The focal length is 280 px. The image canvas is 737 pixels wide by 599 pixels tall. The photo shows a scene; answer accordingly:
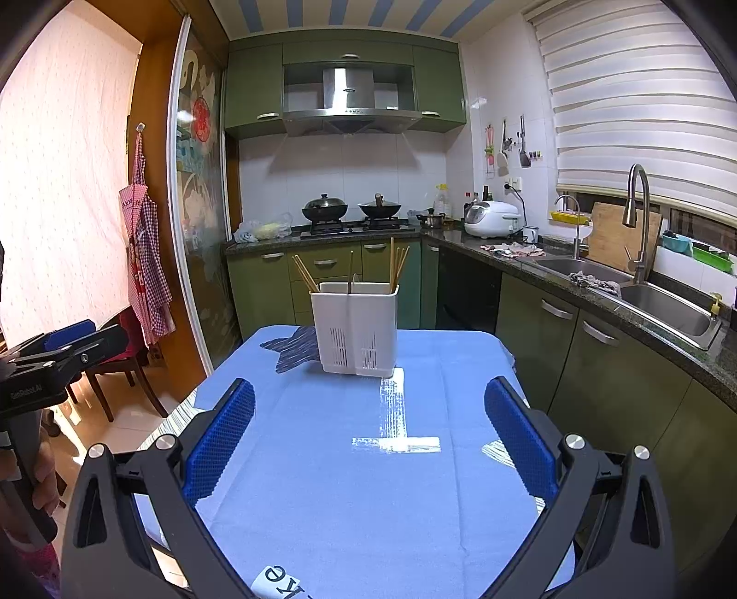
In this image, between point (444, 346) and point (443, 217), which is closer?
point (444, 346)

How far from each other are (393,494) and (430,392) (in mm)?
203

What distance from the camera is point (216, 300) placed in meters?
1.499

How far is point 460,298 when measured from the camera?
1377 mm

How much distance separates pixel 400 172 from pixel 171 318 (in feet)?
6.512

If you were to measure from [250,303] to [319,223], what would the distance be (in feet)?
2.382

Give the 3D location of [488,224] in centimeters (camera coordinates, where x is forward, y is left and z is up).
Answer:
(142.1, -67.6, 44.1)

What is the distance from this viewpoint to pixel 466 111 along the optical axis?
1685 millimetres

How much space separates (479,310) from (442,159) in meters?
1.623

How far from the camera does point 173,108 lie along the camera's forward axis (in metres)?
0.803

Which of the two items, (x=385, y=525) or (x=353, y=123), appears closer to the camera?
(x=385, y=525)

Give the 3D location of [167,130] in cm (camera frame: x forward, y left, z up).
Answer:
(83.6, 86.9, 75.9)

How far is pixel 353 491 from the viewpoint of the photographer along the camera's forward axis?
281 millimetres

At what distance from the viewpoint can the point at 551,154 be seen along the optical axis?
3.863 feet

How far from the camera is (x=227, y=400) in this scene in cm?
9.2

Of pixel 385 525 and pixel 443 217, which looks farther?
pixel 443 217

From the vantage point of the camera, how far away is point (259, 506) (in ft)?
0.828
